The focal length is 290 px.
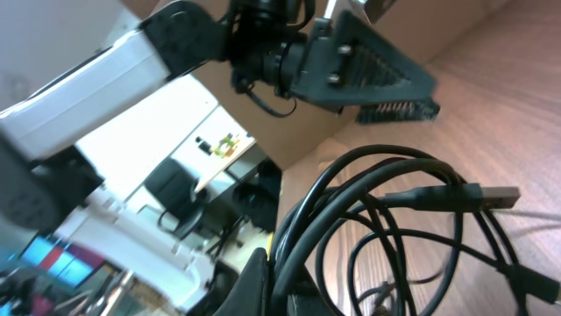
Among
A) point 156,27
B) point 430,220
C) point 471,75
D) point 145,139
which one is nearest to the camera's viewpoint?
point 156,27

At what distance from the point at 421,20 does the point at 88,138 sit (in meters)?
2.931

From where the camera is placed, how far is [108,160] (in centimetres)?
278.1

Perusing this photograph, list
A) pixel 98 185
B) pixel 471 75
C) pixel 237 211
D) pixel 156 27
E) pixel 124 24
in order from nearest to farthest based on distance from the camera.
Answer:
pixel 156 27
pixel 98 185
pixel 471 75
pixel 124 24
pixel 237 211

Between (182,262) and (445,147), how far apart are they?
0.454m

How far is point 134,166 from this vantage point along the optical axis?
9.209 feet

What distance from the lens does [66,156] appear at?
34.1 cm

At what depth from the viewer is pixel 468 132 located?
46.2 centimetres

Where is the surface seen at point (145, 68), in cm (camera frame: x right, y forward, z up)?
(-12.6, 27.0, 8.4)

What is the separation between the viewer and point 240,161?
101.66 inches

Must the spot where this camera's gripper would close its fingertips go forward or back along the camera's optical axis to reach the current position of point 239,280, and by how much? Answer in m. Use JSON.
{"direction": "back", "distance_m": 0.024}

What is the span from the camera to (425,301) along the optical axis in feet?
1.091

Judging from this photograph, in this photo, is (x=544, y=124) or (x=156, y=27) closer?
(x=156, y=27)

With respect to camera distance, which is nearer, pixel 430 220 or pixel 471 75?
pixel 430 220

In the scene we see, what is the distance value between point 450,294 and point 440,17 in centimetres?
63.8

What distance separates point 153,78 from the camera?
0.274 metres

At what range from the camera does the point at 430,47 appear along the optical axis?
0.711 m

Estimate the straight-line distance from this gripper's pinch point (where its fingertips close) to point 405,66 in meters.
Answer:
0.154

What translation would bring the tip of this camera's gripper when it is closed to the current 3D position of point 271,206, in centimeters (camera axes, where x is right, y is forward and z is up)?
(-5.1, 221.3, -36.5)

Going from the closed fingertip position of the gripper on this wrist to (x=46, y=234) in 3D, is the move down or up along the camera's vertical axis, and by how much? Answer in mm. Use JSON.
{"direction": "down", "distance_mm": 50}

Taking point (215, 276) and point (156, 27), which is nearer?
point (156, 27)

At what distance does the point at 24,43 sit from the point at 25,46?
0.019m

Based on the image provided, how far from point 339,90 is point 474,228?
0.931 feet

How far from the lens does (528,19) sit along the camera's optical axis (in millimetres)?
549

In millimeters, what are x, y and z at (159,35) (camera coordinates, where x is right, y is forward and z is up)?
(-107, 258, 111)

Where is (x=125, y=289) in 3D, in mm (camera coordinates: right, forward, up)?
(-740, 1374, -643)

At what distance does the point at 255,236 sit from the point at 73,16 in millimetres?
2220
